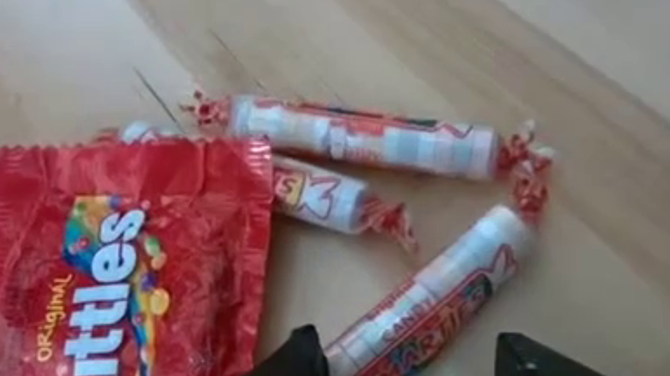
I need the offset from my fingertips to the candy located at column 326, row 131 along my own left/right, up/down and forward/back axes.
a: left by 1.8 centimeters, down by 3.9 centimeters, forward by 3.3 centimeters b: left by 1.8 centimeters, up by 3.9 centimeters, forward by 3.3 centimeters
b: left by 1.8 centimeters, up by 3.9 centimeters, forward by 3.3 centimeters

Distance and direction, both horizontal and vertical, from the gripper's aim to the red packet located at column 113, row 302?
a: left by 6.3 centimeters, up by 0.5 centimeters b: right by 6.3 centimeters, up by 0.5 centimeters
a: left by 6.3 centimeters, up by 0.5 centimeters

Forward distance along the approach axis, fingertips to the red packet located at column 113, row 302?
1.3 centimeters

